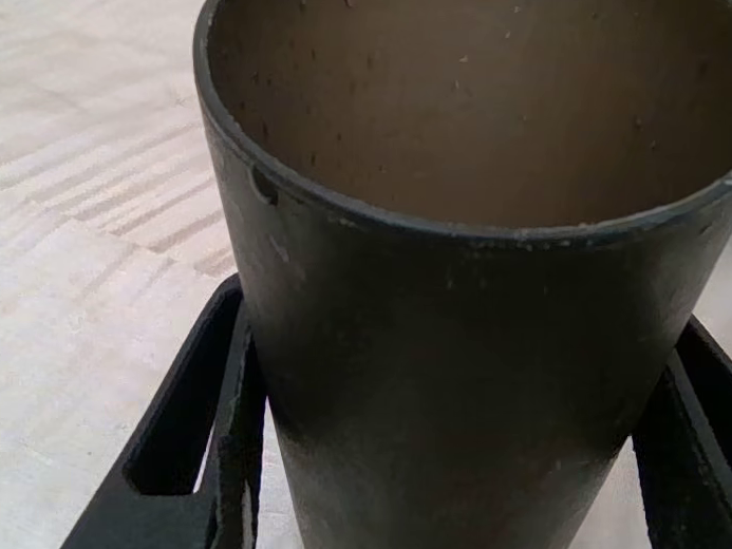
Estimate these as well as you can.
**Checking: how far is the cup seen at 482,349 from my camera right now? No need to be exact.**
8 cm

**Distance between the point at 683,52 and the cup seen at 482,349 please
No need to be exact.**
6 cm

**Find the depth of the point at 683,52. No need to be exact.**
11 cm

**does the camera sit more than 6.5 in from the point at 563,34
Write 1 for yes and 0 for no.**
0

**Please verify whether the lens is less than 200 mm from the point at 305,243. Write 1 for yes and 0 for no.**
1

